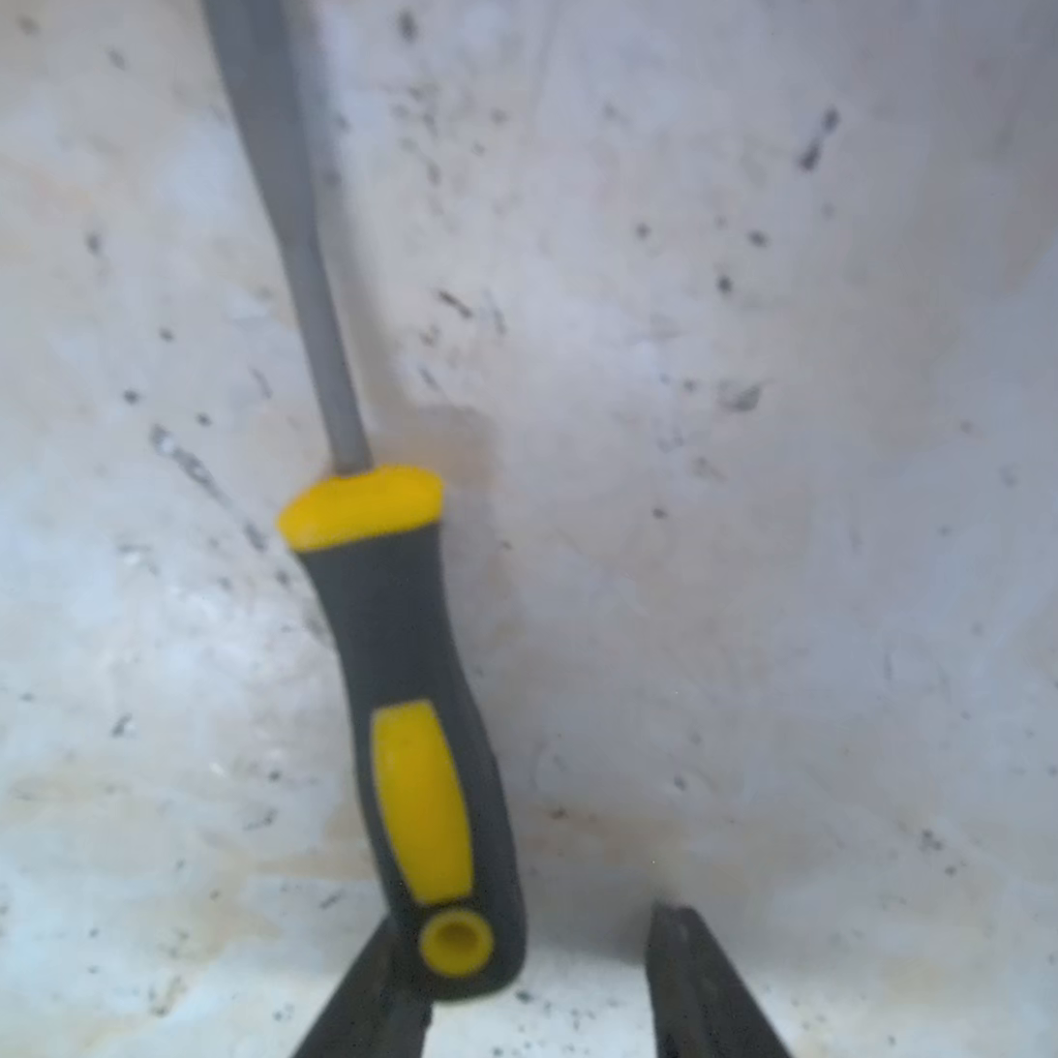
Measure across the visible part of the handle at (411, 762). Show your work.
True size ~ 6.0 cm
Edges: (354, 476), (459, 998)
Size in the image = sqrt((459 - 354)**2 + (998 - 476)**2) = 532 px
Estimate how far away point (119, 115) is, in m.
0.062
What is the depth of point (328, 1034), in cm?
6.4
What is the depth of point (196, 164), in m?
0.063
